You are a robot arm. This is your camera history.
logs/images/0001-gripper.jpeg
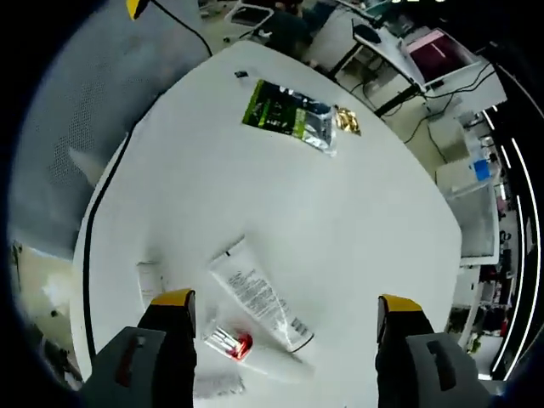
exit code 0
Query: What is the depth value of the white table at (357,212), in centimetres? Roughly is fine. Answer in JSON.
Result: {"estimate_cm": 28}
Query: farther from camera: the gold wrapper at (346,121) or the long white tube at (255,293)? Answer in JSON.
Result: {"estimate": "gold wrapper"}
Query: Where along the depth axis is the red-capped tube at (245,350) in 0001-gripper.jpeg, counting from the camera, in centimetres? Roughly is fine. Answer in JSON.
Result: {"estimate_cm": 15}
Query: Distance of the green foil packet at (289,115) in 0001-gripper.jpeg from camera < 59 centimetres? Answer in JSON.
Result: {"estimate": true}
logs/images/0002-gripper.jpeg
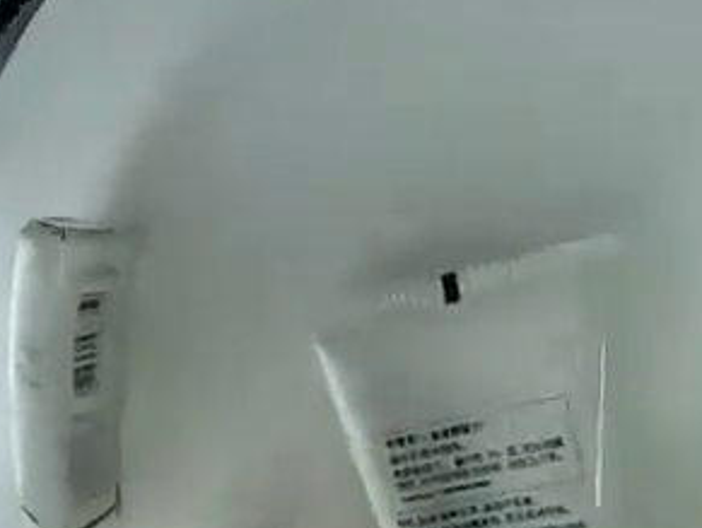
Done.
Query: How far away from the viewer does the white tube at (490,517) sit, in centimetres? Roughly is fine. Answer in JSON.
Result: {"estimate_cm": 8}
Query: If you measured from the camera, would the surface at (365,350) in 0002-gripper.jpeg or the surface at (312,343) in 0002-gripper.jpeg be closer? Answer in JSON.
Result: {"estimate": "surface at (365,350) in 0002-gripper.jpeg"}
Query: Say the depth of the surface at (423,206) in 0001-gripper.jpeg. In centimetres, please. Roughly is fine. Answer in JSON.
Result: {"estimate_cm": 39}
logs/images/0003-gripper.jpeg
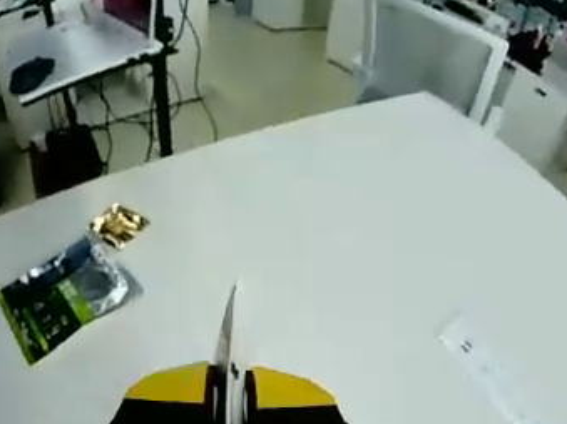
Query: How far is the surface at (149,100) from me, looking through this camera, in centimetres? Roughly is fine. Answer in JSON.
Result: {"estimate_cm": 191}
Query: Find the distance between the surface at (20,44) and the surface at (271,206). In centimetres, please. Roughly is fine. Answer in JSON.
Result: {"estimate_cm": 65}
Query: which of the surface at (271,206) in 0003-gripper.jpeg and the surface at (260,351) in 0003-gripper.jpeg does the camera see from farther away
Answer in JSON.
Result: {"estimate": "surface at (271,206) in 0003-gripper.jpeg"}
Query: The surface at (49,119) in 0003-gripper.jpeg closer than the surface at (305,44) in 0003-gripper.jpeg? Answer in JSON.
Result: {"estimate": true}
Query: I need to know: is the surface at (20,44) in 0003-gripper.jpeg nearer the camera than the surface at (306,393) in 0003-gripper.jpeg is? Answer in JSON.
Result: {"estimate": false}
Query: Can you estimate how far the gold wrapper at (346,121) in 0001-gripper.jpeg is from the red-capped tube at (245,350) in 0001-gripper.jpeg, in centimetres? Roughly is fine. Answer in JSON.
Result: {"estimate_cm": 41}
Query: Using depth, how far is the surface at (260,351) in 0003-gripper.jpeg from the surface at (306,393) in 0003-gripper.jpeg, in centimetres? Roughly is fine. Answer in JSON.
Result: {"estimate_cm": 27}
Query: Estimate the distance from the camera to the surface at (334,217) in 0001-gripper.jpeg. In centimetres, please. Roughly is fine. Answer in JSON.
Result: {"estimate_cm": 26}
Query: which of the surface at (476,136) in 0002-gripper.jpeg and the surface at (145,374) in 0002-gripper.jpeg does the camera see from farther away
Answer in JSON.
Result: {"estimate": "surface at (145,374) in 0002-gripper.jpeg"}
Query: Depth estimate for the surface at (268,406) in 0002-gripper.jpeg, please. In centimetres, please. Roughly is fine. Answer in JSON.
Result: {"estimate_cm": 12}
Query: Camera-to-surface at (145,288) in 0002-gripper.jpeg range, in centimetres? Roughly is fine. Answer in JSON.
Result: {"estimate_cm": 13}
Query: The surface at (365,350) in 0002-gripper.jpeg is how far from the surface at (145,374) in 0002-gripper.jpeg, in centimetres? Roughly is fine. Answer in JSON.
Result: {"estimate_cm": 7}
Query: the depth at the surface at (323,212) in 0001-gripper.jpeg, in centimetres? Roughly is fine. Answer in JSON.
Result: {"estimate_cm": 25}
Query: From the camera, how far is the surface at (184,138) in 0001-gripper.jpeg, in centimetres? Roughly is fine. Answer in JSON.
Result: {"estimate_cm": 20}
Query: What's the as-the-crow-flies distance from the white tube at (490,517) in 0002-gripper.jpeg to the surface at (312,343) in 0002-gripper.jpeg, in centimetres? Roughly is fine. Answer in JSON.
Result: {"estimate_cm": 5}
